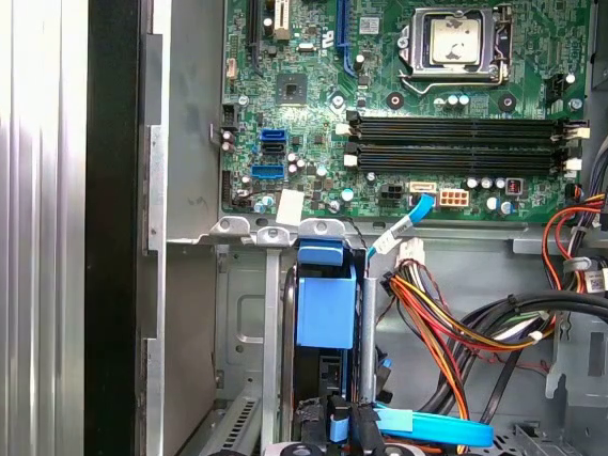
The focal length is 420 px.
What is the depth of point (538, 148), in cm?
28.5
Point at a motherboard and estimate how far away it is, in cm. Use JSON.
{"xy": [363, 106], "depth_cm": 29.6}
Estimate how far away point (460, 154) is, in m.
0.288
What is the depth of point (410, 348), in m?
0.315
